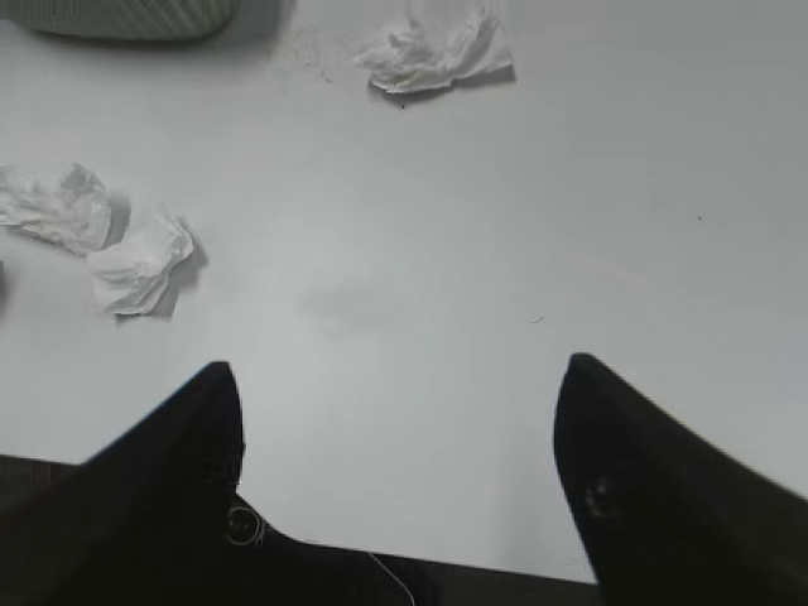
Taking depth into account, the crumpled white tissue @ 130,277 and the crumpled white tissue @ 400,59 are twenty-two centimetres apart.
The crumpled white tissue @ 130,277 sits thirty-eight centimetres from the camera.
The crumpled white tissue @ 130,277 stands three centimetres high.
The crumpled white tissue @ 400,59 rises four centimetres from the work surface.
